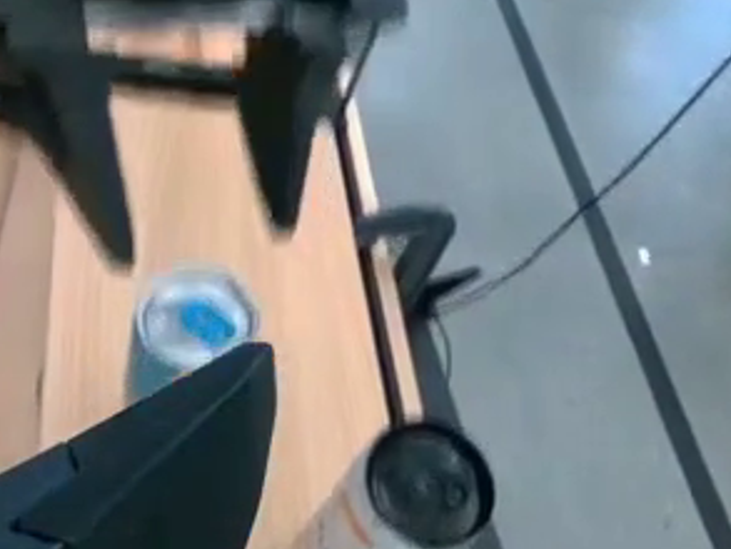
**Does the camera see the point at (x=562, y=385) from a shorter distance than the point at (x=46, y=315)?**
No.

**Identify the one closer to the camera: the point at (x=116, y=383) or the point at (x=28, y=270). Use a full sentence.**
Looking at the point at (x=116, y=383) and the point at (x=28, y=270), what sits nearer the lens is the point at (x=116, y=383).

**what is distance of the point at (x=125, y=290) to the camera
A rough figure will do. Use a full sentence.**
Measured from the camera, the point at (x=125, y=290) is 0.51 m away.

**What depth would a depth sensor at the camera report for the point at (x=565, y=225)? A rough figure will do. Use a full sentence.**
The z-distance from the camera to the point at (x=565, y=225) is 1.93 m.

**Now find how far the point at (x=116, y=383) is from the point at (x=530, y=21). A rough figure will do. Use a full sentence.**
The distance of the point at (x=530, y=21) from the point at (x=116, y=383) is about 2.32 m.

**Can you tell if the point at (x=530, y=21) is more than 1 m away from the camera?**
Yes.

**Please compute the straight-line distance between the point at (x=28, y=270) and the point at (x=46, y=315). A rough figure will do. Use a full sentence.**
The point at (x=28, y=270) and the point at (x=46, y=315) sit about 0.04 m from each other.

